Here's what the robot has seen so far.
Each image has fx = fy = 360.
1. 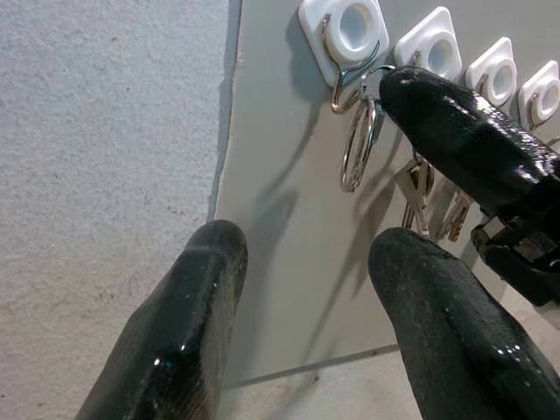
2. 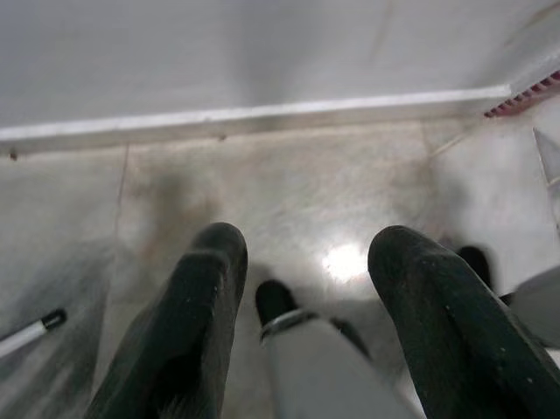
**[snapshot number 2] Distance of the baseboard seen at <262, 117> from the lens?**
58.7 cm.

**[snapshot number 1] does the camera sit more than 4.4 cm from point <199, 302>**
Yes

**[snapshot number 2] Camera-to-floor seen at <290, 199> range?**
Looks like 67.0 cm.

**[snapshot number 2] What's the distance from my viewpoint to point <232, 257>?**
Depth: 8.2 cm.

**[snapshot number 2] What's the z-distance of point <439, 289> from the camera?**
I'd estimate 6.8 cm.

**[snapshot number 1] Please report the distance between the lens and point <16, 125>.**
Maybe 12.2 cm.

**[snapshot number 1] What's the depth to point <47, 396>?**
The depth is 16.3 cm.

